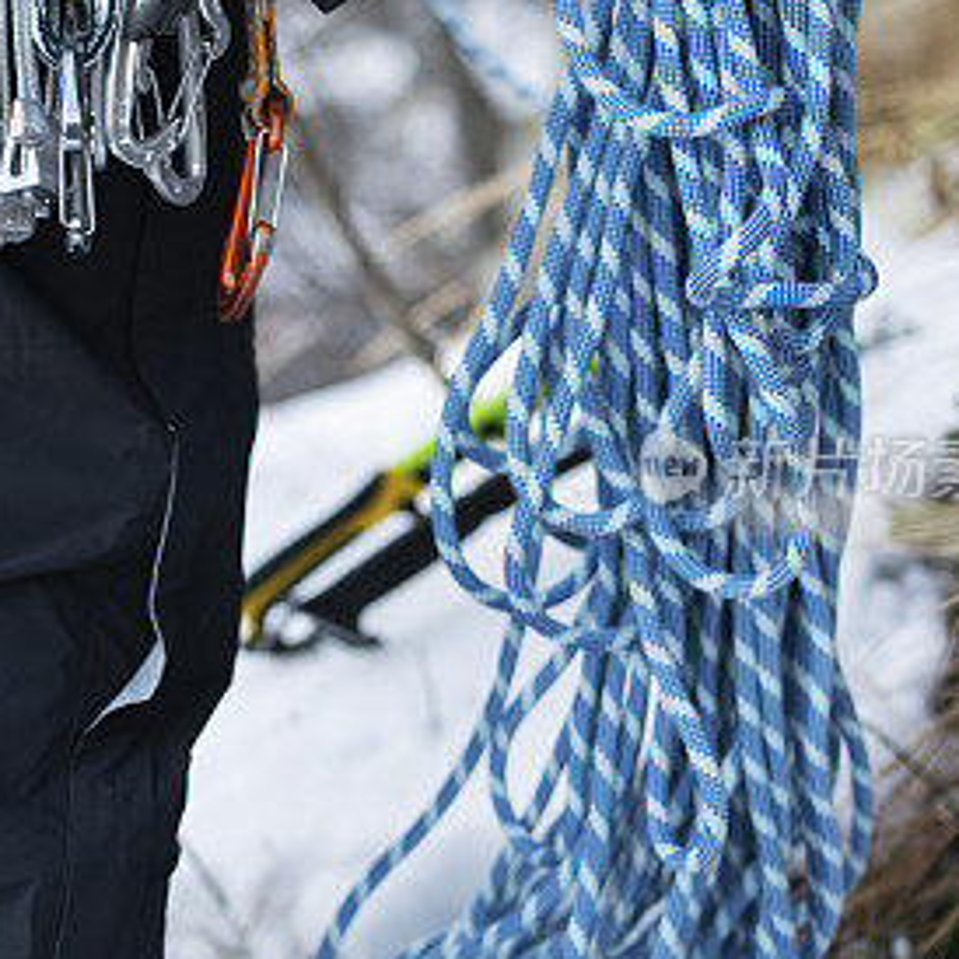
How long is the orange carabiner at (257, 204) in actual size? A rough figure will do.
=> 11 cm.
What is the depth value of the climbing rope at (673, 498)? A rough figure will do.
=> 110 cm.
